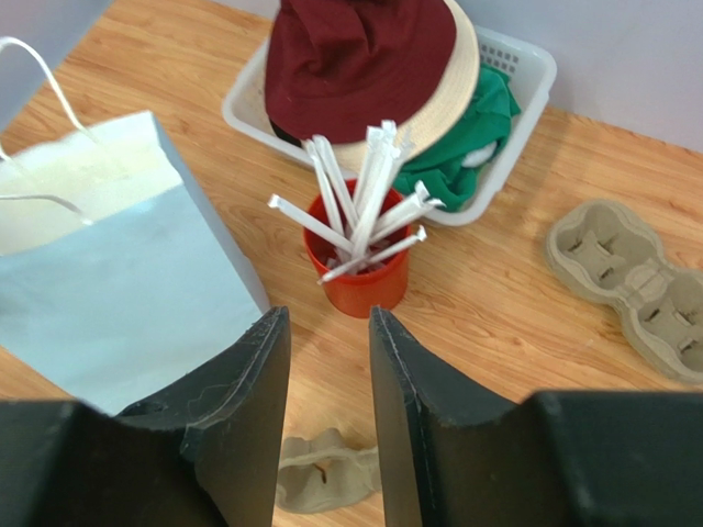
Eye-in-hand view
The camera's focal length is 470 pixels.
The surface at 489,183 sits 0.513 metres from the camera.
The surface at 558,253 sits 0.524 metres from the camera.
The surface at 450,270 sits 0.593 metres from the camera.
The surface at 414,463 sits 0.069 metres from the camera.
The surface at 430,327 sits 0.570 metres from the camera.
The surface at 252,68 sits 0.601 metres from the camera.
